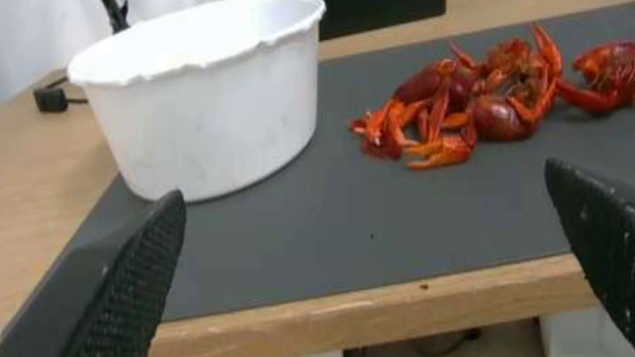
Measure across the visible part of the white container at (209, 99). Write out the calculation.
Physical size ≈ 18.3 cm
Opposite edges: (104, 131), (316, 68)
Apparent size = √((316 − 104)² + (131 − 68)²) = 221 px
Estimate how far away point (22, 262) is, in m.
0.35
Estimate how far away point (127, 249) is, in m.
0.09
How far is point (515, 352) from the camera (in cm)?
108.7
